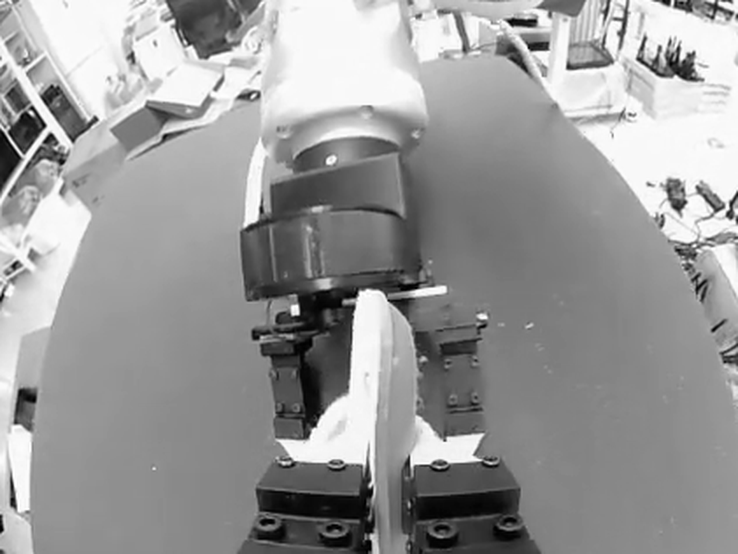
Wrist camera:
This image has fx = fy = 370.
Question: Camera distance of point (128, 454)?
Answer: 9.4 inches, roughly.

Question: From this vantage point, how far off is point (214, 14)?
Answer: I'd estimate 98.0 inches.

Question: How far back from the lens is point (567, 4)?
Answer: 32.8 inches, roughly.

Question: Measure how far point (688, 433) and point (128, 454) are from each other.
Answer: Looks like 17.0 inches.

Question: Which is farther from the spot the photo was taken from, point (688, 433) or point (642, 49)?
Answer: Looks like point (642, 49).

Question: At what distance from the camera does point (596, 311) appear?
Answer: It's about 9.0 inches away.

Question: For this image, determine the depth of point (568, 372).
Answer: That's 8.3 inches.

